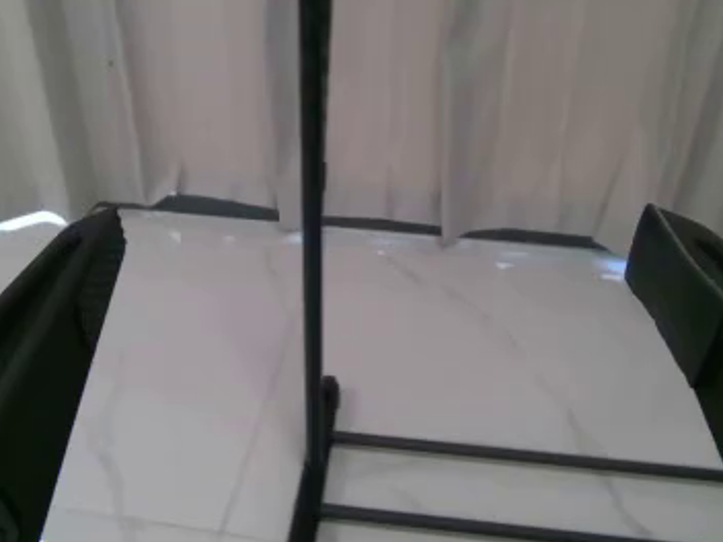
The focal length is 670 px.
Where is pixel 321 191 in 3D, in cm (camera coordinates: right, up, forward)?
(-4.5, 8.8, 74.3)

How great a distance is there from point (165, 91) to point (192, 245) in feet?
1.220

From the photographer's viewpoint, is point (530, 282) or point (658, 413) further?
point (530, 282)

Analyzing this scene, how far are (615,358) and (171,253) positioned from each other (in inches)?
37.74

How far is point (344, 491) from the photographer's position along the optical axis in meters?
0.997

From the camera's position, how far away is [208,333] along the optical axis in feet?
4.256

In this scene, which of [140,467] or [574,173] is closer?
[140,467]

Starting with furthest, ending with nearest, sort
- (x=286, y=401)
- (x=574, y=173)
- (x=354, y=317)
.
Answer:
(x=574, y=173), (x=354, y=317), (x=286, y=401)

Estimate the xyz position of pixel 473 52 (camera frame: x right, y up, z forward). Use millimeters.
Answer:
(237, 465, 1413)

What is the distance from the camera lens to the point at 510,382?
1.226 m

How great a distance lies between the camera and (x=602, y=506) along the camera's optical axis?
100.2 cm

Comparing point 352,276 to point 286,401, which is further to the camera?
point 352,276

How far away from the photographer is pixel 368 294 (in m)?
1.434

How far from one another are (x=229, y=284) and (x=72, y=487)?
0.562m

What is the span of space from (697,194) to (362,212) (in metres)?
0.752

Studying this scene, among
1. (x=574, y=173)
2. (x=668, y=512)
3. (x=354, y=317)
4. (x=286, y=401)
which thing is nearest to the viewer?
(x=668, y=512)

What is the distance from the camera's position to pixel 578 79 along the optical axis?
1439 millimetres

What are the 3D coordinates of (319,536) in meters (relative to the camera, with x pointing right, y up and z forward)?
(-0.058, -0.365, 0.924)

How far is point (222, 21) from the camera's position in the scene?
1.422m

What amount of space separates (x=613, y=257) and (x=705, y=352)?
1487 millimetres

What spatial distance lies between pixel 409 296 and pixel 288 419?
0.436 meters

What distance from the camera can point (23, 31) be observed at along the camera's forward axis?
137.3cm

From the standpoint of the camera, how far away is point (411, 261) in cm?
154.1
